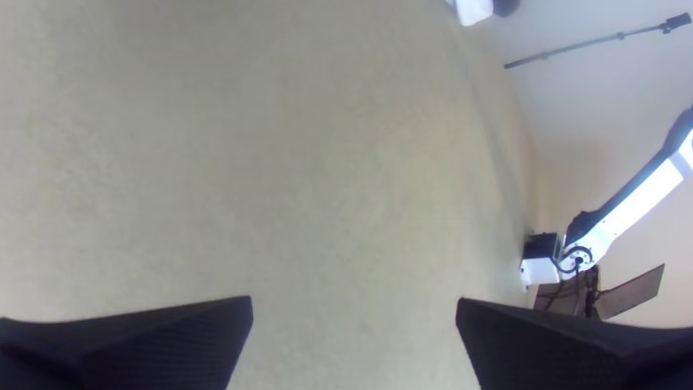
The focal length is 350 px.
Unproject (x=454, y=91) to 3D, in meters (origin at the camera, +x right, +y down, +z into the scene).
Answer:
(0.139, -0.135, 0.425)

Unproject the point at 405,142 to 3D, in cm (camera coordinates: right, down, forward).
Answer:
(5.6, -5.0, 32.5)

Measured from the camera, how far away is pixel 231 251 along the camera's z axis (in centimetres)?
19.0

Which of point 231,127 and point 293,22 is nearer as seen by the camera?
point 231,127

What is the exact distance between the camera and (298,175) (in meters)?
0.232

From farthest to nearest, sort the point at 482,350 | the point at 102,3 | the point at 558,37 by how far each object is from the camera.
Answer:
the point at 558,37 > the point at 102,3 > the point at 482,350

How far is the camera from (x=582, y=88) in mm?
988

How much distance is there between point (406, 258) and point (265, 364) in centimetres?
15.7

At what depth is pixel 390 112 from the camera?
12.46 inches

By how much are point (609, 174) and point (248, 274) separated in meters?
1.378

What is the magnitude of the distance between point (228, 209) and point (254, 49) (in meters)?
0.113

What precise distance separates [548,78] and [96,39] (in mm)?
1287

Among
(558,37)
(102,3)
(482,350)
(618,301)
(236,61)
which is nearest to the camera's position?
(482,350)

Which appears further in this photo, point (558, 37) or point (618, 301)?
point (558, 37)

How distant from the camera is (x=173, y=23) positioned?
0.181 meters

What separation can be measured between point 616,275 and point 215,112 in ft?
4.820

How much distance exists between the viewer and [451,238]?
35.8 cm

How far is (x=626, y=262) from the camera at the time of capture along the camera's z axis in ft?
3.335

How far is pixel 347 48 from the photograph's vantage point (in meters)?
0.290

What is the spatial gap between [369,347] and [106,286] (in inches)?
7.52

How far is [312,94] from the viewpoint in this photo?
25.3cm

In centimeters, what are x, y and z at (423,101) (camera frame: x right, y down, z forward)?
(8.2, -10.2, 36.3)

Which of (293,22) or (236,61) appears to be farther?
(293,22)
